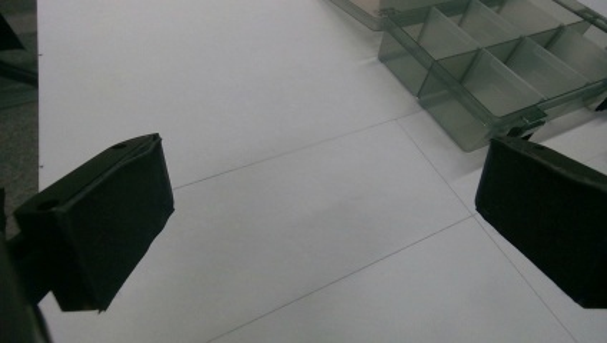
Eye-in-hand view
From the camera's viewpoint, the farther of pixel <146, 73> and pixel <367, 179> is pixel <146, 73>.
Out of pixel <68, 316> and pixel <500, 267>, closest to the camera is pixel <68, 316>.
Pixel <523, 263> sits 189 mm from the camera.
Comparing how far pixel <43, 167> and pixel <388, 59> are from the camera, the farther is pixel <388, 59>.
